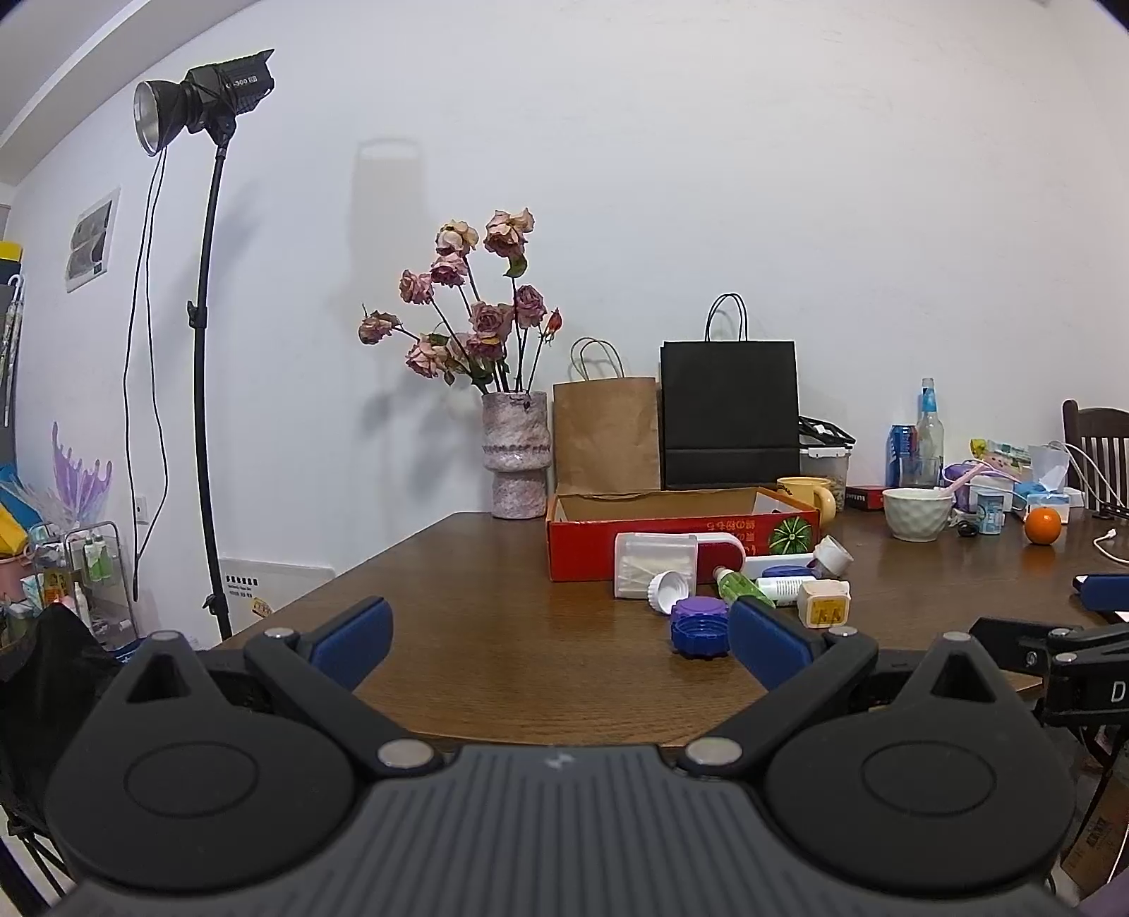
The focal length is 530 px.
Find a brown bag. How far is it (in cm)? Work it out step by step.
Pixel: (605, 422)
Opposite edges: (553, 417), (657, 413)
Span in pixels = sqrt((657 - 553)^2 + (417 - 413)^2) = 104 px
Actual span ≈ 20.5 cm
Depth = focal length * actual span / span in pixels = 530 * 20.5 / 104 = 104.5 cm
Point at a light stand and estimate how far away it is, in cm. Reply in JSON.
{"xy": [213, 94], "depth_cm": 69.0}
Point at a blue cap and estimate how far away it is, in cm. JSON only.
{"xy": [696, 635], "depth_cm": 38.1}
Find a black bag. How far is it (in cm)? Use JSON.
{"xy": [731, 403], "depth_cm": 91.8}
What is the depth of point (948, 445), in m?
0.95
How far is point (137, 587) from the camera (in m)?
1.33
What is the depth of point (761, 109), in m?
0.94
